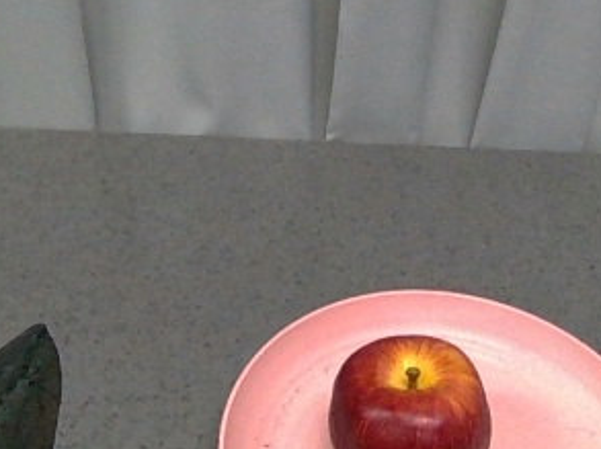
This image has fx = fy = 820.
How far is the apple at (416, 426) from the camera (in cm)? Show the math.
Real size ≈ 7.5 cm
Edges: (329, 426), (491, 426)
Apparent size = 491 − 329 = 162 px
Depth = focal length × real size / apparent size = 820 × 7.5 / 162 = 38.0 cm
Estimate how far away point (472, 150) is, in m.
0.723
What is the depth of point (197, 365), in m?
0.485
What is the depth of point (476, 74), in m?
0.690
